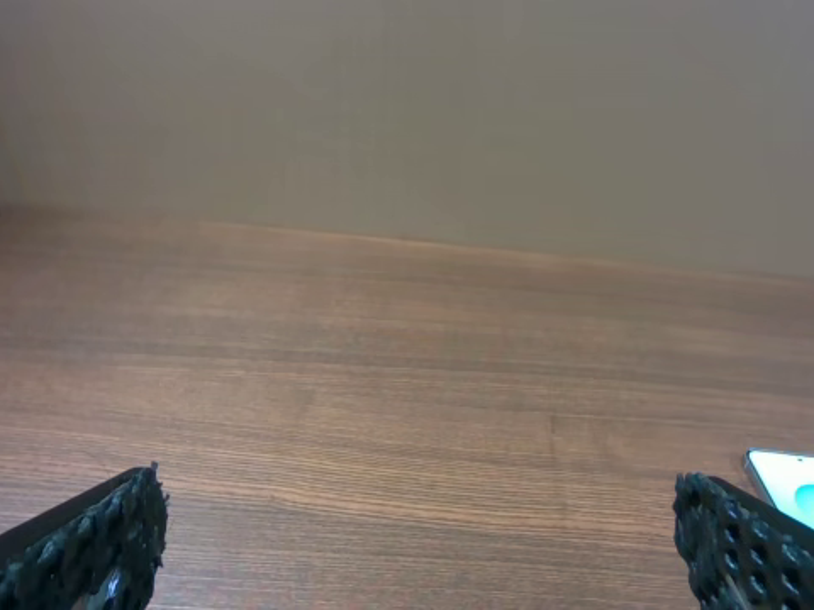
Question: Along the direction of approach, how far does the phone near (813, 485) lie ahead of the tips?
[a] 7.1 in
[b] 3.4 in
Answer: a

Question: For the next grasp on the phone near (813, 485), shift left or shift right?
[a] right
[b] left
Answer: a

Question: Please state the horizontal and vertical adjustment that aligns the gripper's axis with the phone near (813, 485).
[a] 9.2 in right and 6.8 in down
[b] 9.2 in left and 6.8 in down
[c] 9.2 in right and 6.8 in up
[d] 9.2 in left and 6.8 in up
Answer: a

